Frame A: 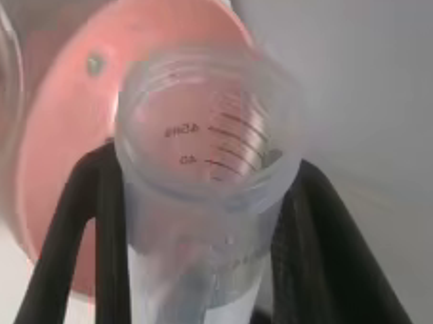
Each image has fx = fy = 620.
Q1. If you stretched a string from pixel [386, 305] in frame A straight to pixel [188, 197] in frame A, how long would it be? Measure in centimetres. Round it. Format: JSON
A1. {"answer_cm": 4}

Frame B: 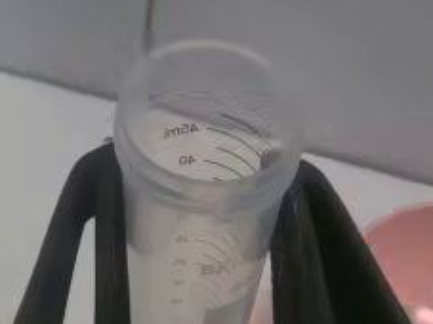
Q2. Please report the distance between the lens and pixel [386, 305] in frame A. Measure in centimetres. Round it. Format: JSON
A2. {"answer_cm": 9}

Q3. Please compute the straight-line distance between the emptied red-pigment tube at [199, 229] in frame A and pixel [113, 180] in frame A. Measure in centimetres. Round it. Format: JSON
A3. {"answer_cm": 2}

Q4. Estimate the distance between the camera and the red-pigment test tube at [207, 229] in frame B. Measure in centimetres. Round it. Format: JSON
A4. {"answer_cm": 11}

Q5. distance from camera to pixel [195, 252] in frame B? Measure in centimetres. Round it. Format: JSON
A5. {"answer_cm": 12}

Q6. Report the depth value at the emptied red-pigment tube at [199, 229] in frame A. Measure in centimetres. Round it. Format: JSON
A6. {"answer_cm": 11}

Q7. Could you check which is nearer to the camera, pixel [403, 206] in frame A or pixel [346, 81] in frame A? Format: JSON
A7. {"answer": "pixel [346, 81] in frame A"}

